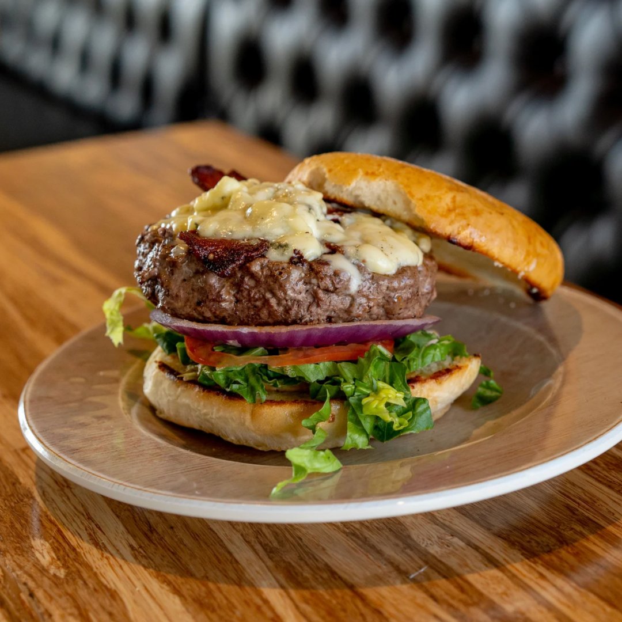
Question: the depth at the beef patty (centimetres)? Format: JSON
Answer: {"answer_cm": 41.8}

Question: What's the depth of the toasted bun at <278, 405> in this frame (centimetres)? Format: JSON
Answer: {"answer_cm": 41.7}

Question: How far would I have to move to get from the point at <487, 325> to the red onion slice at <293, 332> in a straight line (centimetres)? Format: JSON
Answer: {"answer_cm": 12.2}

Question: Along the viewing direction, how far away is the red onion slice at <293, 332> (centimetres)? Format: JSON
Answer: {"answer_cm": 41.8}

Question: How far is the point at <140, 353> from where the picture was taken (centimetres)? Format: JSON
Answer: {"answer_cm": 49.3}

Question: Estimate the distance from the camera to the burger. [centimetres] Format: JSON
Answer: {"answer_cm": 42.1}

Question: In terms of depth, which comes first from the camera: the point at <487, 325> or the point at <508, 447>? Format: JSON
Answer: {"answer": "point at <508, 447>"}

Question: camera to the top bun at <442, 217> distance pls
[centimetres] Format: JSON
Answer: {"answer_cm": 43.2}

